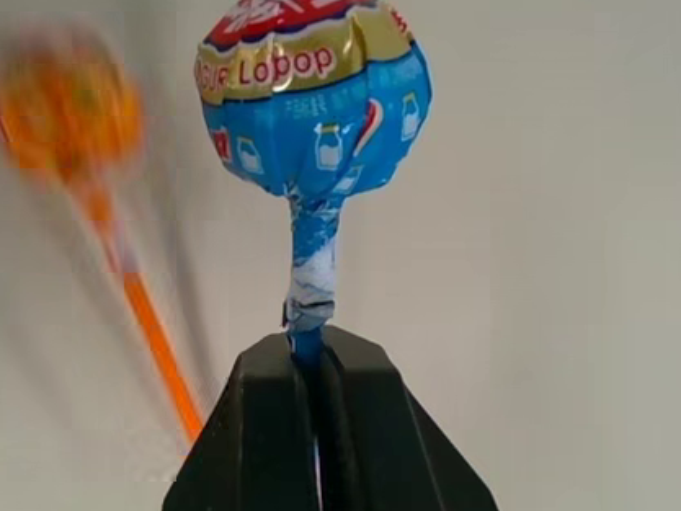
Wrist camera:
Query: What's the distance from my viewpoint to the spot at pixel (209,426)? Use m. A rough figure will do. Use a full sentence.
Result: The z-distance from the camera to the spot at pixel (209,426) is 0.07 metres.
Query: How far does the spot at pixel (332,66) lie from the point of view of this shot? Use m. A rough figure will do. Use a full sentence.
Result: The distance between the lens and the spot at pixel (332,66) is 0.09 metres.
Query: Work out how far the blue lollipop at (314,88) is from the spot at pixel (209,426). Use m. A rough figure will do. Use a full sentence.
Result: The spot at pixel (209,426) lies at a distance from the blue lollipop at (314,88) of about 0.05 metres.
